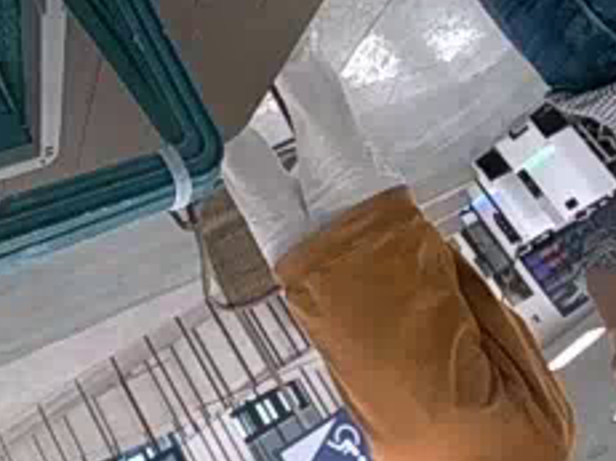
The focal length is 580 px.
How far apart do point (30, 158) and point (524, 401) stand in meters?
1.087

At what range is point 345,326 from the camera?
1.190 m

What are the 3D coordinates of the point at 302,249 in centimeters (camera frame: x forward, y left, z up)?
(123.9, 1.6, -4.0)

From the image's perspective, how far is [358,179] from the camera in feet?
3.992

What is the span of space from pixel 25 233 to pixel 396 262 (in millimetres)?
1092

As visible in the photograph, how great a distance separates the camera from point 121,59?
179mm

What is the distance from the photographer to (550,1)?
814mm

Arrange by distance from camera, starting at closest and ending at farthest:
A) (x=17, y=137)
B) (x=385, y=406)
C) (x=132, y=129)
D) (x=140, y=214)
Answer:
(x=140, y=214)
(x=17, y=137)
(x=132, y=129)
(x=385, y=406)

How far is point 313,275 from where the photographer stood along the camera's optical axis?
121.6 cm

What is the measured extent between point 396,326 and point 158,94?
3.434ft

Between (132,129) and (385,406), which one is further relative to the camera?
(385,406)

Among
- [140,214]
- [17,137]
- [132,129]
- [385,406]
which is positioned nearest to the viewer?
[140,214]

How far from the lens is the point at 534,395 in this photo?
1.168 m

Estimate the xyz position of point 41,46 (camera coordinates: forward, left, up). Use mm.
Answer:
(232, 112, 78)

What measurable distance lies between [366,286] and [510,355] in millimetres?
306

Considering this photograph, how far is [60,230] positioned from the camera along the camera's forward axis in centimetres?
13.5

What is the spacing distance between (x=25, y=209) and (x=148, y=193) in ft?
0.105

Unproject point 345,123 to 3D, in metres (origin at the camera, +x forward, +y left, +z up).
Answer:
(1.255, -0.072, 0.223)

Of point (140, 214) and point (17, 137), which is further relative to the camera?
point (17, 137)

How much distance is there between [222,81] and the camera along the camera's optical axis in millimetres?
668

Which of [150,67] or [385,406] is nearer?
[150,67]

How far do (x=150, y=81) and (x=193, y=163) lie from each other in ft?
0.103

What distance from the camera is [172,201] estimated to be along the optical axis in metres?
0.157
